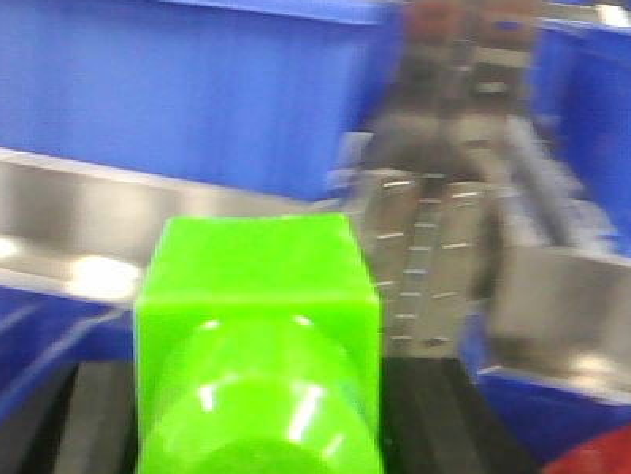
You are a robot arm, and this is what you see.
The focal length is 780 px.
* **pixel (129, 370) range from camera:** 10.9 cm
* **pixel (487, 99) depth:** 63.7 cm
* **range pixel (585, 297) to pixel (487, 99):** 17.0 cm
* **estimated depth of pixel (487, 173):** 65.0 cm
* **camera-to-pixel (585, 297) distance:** 61.3 cm
